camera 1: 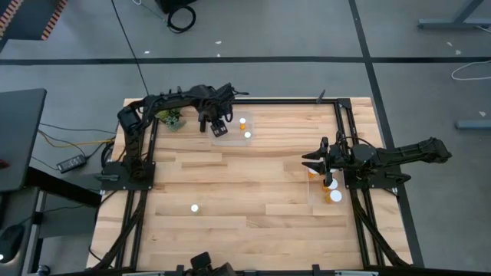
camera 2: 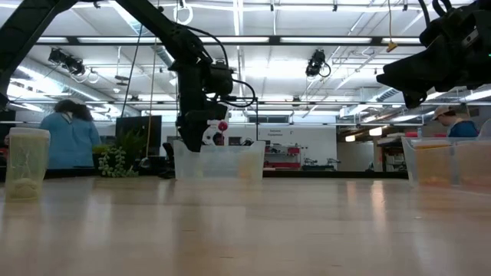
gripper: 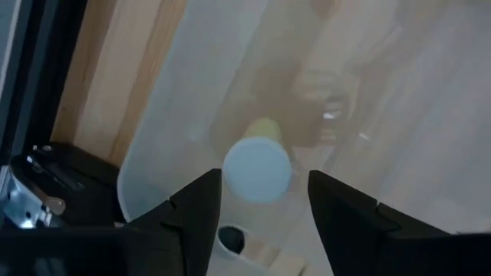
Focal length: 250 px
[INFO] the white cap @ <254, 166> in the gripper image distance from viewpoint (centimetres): 10.0
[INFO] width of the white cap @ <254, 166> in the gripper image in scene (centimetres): 2.7
